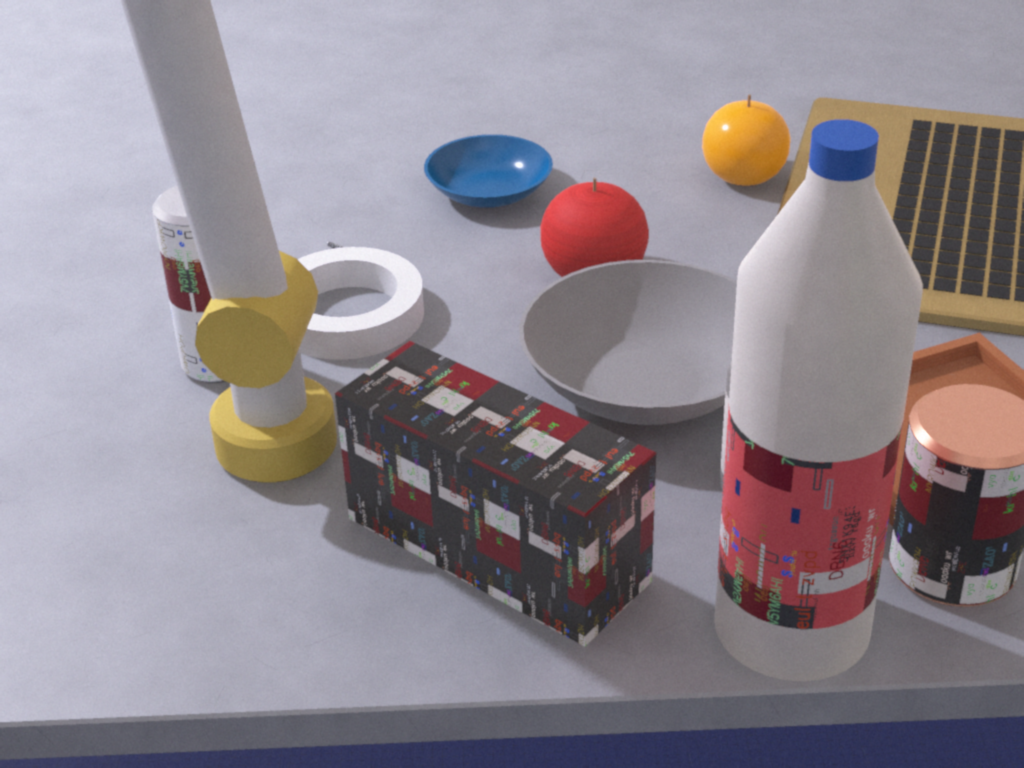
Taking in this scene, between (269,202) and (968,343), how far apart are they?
567mm

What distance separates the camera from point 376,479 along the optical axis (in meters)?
0.952

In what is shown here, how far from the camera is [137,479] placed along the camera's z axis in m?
1.030

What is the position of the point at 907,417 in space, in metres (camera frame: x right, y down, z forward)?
(0.261, 0.022, 1.056)

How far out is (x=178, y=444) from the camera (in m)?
1.058

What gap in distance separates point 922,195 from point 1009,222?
2.85 inches

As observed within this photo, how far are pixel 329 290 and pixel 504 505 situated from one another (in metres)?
0.373

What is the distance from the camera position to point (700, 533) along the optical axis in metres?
0.975

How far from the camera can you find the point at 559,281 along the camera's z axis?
1.120m

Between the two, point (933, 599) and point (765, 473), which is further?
point (933, 599)

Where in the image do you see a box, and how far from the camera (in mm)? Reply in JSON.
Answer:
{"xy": [499, 489], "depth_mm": 878}

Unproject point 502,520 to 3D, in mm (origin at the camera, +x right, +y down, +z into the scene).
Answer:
(-5, 76, 891)

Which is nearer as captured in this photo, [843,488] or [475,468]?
[843,488]

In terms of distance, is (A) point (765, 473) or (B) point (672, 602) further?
(B) point (672, 602)

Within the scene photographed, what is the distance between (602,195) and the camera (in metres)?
1.160

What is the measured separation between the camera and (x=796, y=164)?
4.311 feet

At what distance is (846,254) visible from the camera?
2.402 feet

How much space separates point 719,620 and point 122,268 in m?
0.582
